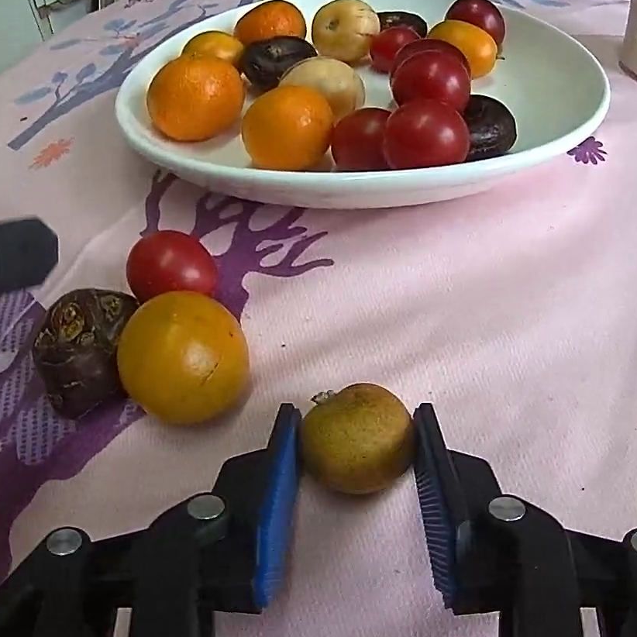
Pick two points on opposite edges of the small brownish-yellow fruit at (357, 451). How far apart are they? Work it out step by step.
Real size ≈ 2.8 cm
Edge pixels: (357, 383), (357, 496)
Size in pixels = 496 - 383 = 113 px
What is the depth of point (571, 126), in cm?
17.7
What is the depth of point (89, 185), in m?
0.211
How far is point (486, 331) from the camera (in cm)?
14.7
